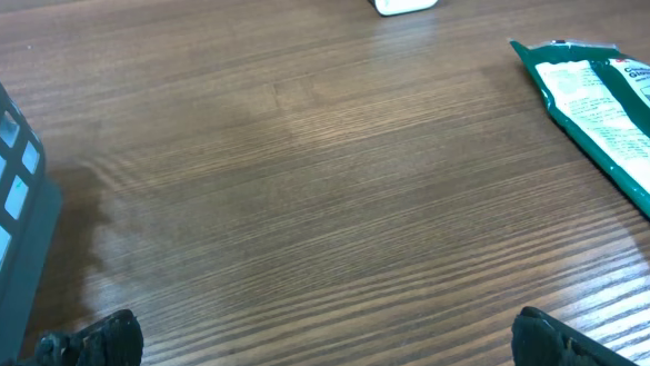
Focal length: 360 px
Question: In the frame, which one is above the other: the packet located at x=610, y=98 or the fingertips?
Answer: the packet located at x=610, y=98

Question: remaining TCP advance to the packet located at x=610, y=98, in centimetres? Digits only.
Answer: 24.4

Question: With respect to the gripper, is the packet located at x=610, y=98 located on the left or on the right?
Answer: right

